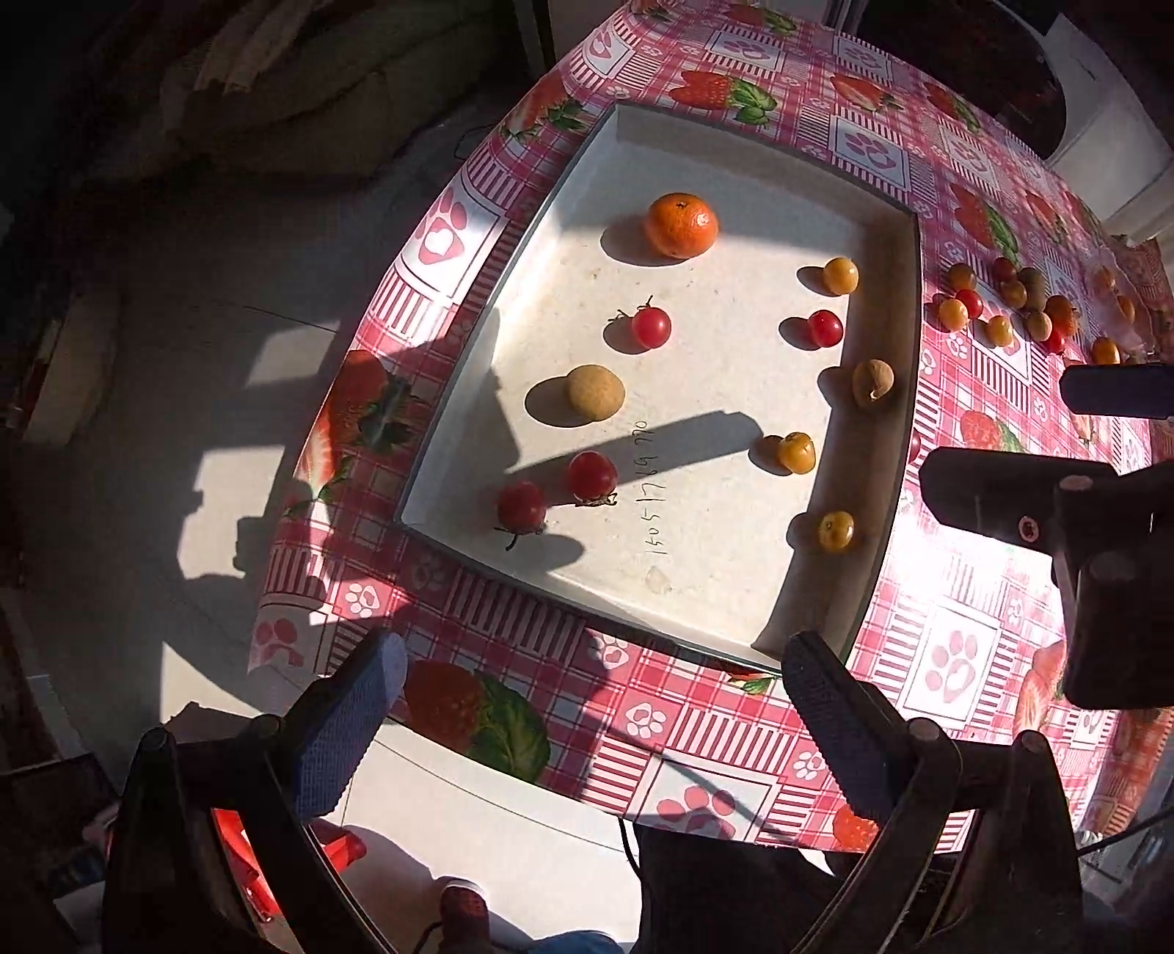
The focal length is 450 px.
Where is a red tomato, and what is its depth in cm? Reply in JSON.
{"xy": [593, 478], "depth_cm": 20.0}
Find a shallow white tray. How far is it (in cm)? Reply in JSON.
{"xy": [695, 561], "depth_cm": 21.1}
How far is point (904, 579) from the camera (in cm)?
20.5
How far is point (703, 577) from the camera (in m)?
0.210
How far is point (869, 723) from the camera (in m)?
0.065
